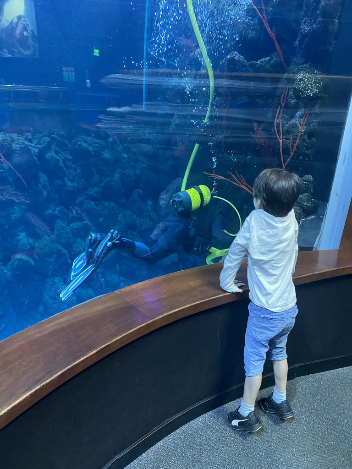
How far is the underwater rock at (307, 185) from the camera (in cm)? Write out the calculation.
Edge pixels: (308, 174), (308, 193)
Physical span ≈ 15.9 cm
Span in pixels = 193 − 174 = 19 px
Focal length ≈ 300 px
Depth = focal length × physical span / span in pixels = 300 × 15.9 / 19 = 251.1 cm
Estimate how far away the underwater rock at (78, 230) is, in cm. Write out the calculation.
Edge pixels: (68, 229), (90, 229)
Physical span ≈ 18.4 cm
Span in pixels = 90 − 68 = 22 px
Depth = focal length × physical span / span in pixels = 300 × 18.4 / 22 = 250.9 cm
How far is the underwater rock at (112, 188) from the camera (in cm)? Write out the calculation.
Edge pixels: (113, 178), (113, 201)
Physical span ≈ 18.7 cm
Span in pixels = 201 − 178 = 23 px
Depth = focal length × physical span / span in pixels = 300 × 18.7 / 23 = 243.9 cm
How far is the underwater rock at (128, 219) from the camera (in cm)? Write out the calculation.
Edge pixels: (128, 209), (128, 228)
Physical span ≈ 15.9 cm
Span in pixels = 228 − 209 = 19 px
Depth = focal length × physical span / span in pixels = 300 × 15.9 / 19 = 251.1 cm
